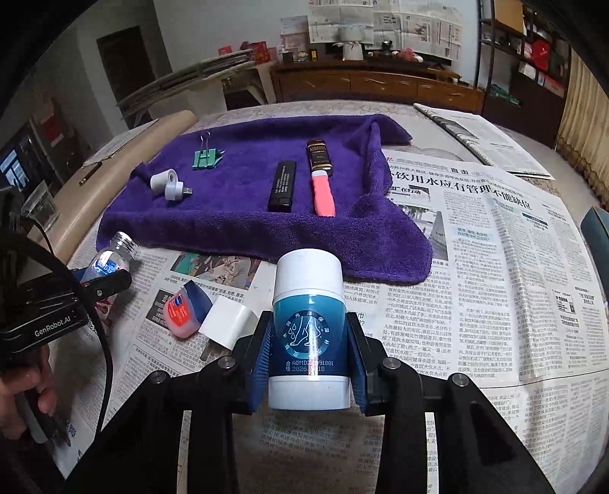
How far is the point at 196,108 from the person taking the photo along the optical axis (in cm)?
113.0

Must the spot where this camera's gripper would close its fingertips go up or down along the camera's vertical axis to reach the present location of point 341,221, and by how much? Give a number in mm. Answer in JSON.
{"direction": "up", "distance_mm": 61}

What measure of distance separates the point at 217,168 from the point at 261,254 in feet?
0.589

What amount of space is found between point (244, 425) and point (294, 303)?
0.297 feet

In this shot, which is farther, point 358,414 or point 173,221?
point 173,221

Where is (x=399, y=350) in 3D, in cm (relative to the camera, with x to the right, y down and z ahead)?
(5.6, 5.7, 13.1)

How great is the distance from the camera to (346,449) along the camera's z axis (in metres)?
0.099

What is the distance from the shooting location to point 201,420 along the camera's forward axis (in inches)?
1.86

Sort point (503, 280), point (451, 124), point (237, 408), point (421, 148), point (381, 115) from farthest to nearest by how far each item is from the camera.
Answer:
1. point (451, 124)
2. point (421, 148)
3. point (381, 115)
4. point (503, 280)
5. point (237, 408)

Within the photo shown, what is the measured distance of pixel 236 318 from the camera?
0.429 ft

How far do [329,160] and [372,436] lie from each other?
0.824 ft

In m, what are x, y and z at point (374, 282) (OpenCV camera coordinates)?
(0.047, 0.016, 0.163)

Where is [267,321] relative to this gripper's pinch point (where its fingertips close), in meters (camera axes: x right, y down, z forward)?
(-0.020, -0.009, -0.029)

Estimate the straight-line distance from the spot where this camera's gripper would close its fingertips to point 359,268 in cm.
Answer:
5.4

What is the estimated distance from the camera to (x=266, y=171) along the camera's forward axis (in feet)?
0.847

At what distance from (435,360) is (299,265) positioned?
105 mm

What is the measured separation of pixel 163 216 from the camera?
18.4 centimetres

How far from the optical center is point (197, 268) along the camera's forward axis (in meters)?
0.189

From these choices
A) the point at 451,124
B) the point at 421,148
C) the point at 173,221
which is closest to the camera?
the point at 173,221

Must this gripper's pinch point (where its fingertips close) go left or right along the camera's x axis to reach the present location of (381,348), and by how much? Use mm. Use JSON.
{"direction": "right", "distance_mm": 28}

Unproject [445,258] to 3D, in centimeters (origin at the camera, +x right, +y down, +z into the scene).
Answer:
(10.9, -0.1, 16.6)

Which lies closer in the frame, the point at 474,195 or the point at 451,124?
the point at 474,195

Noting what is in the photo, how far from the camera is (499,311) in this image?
5.15 inches

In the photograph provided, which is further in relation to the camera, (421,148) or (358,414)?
(421,148)

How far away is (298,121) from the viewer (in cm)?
28.4

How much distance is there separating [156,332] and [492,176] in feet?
1.311

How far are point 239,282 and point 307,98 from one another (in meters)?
2.084
